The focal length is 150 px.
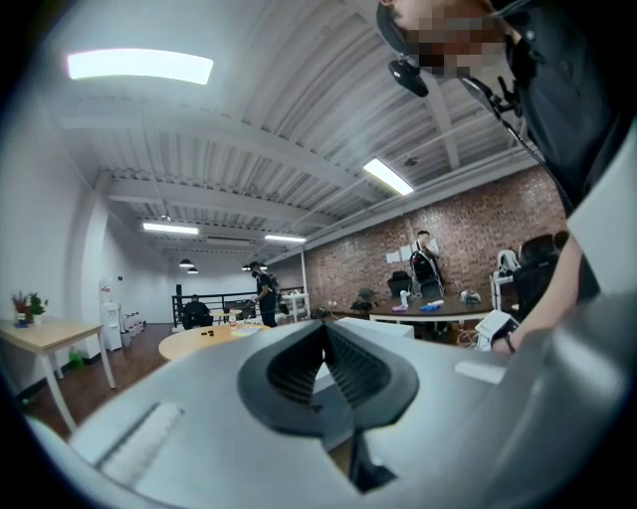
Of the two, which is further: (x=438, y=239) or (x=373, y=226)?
(x=373, y=226)

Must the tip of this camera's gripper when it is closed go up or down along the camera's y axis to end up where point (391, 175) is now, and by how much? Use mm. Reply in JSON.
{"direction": "up", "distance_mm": 960}

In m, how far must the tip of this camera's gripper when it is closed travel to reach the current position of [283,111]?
1.942

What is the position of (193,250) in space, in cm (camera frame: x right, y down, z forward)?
(-394.7, 5.6, 392.4)

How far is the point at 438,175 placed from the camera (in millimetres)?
2503

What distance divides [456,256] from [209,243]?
19.112 ft

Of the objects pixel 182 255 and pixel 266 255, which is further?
pixel 266 255

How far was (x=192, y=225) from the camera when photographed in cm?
321.4

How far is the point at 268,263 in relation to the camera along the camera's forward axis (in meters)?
5.547

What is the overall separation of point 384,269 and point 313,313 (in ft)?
7.448

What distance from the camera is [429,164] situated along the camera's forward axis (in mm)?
2213

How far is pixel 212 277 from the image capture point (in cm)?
409.1

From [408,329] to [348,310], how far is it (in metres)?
3.794

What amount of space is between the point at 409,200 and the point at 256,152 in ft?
9.656

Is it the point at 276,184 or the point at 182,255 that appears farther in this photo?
the point at 182,255

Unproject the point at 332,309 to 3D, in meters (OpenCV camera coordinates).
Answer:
(0.391, 1.812, 4.237)

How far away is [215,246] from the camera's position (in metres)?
4.297

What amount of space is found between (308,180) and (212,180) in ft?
5.319

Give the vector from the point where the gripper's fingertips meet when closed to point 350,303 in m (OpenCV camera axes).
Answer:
(0.819, 1.421, 3.706)

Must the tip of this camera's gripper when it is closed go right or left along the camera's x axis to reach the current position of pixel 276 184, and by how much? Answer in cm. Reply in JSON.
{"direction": "left", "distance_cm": 77.6}

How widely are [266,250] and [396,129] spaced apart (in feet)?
15.353

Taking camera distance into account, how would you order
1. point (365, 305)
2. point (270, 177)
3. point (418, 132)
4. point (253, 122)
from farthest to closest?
point (365, 305) > point (270, 177) > point (418, 132) > point (253, 122)

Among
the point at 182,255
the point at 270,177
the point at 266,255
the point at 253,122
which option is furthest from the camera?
the point at 266,255

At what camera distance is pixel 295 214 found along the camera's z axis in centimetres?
331.6

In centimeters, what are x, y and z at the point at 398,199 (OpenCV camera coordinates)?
(157.5, -98.0, 273.5)

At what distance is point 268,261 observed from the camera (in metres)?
5.525

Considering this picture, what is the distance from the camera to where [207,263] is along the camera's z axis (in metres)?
4.096
